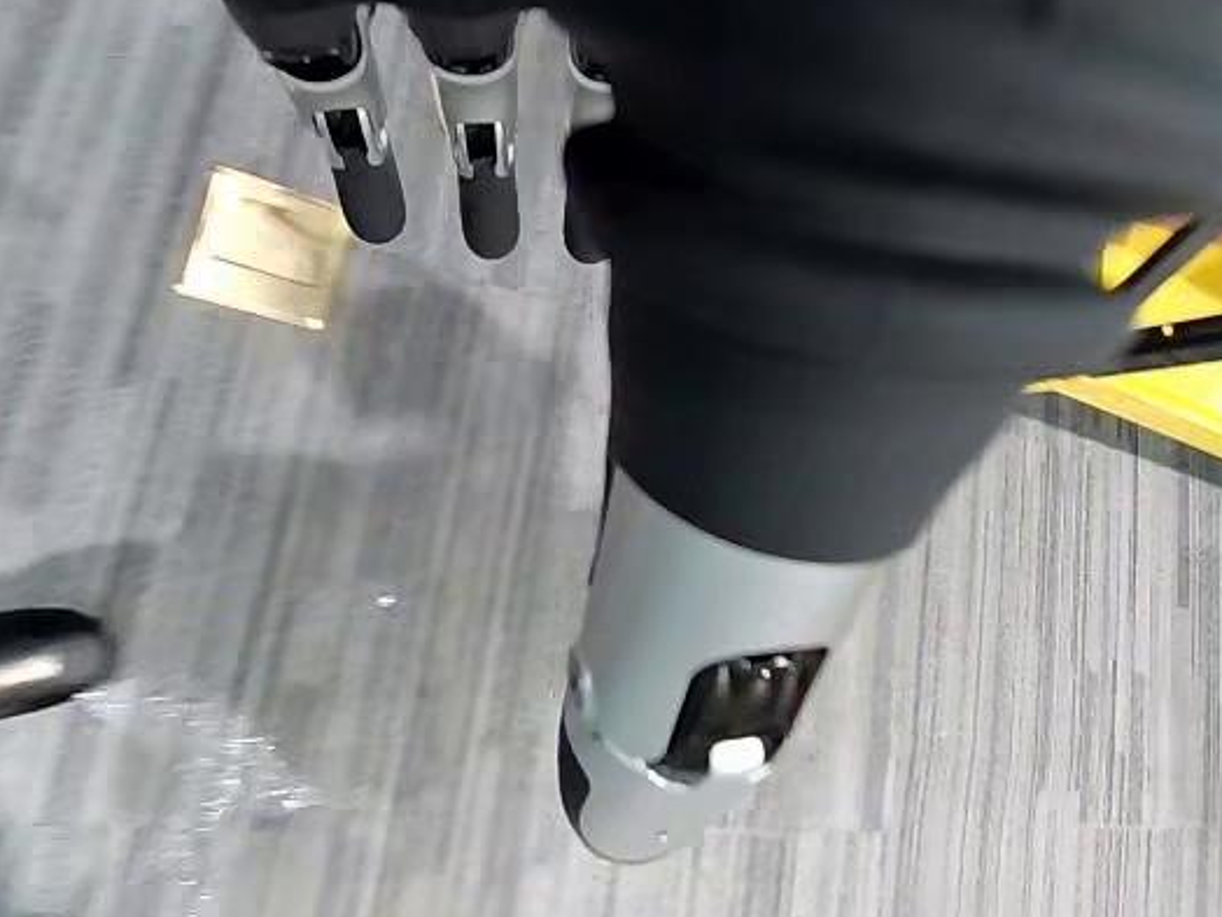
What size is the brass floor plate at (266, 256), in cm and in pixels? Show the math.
Actual size ≈ 11.2 cm
Edge pixels: (249, 310), (287, 190)
Apparent size = √((287 − 249)² + (310 − 190)²) = 126 px
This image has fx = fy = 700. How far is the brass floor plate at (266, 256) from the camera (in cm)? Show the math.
Depth = focal length × actual size ÷ apparent size = 700 × 11.2 ÷ 126 = 62.2 cm
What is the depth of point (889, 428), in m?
0.067
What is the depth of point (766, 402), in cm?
6.8
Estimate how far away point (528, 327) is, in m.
0.663
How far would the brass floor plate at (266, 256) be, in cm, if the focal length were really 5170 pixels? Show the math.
Depth = focal length × actual size ÷ apparent size = 5170 × 11.2 ÷ 126 = 459.6 cm
